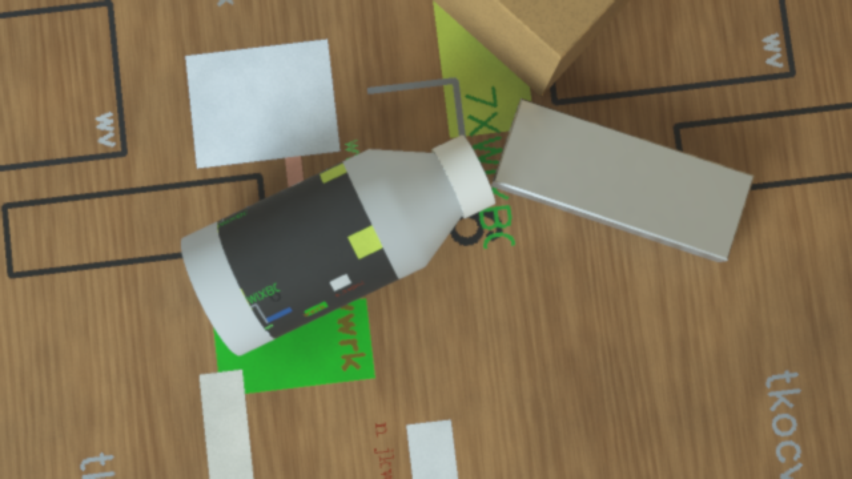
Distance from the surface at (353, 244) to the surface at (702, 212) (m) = 0.143 metres
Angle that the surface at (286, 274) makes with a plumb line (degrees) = 73°
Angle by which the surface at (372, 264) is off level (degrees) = 42°
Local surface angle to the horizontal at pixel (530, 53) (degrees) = 90°
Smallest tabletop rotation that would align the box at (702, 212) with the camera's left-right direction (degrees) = 19°
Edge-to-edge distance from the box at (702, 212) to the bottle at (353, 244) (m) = 0.005 metres
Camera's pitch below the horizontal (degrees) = 86°
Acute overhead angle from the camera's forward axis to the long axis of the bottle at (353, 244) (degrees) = 66°
